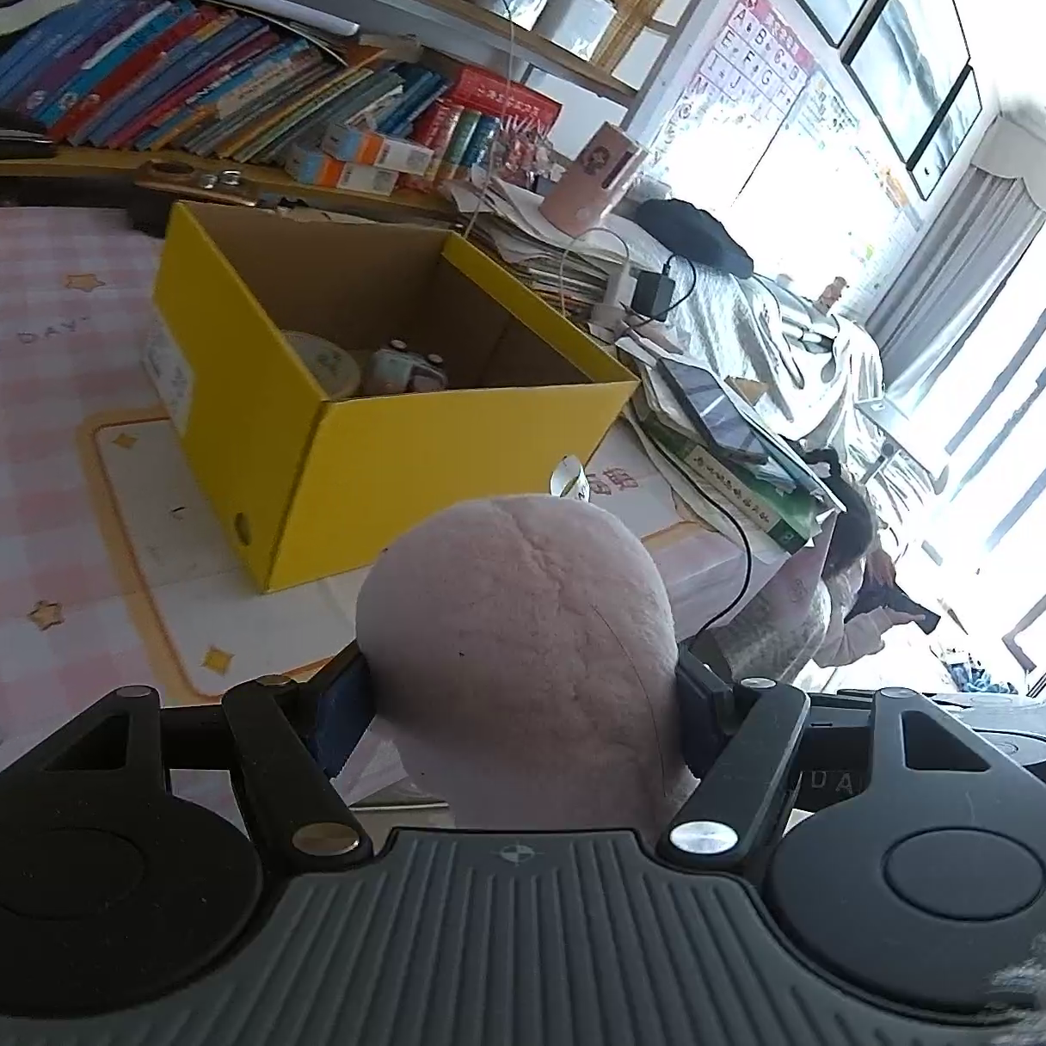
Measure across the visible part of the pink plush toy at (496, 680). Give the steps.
True span: about 5.9 cm
Edge pixels: (377, 697), (677, 656)
Span in the image = sqrt((677 - 377)^2 + (697 - 656)^2) = 303 px
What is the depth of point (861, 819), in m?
0.059
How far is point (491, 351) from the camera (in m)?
0.488
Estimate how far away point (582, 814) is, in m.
0.108
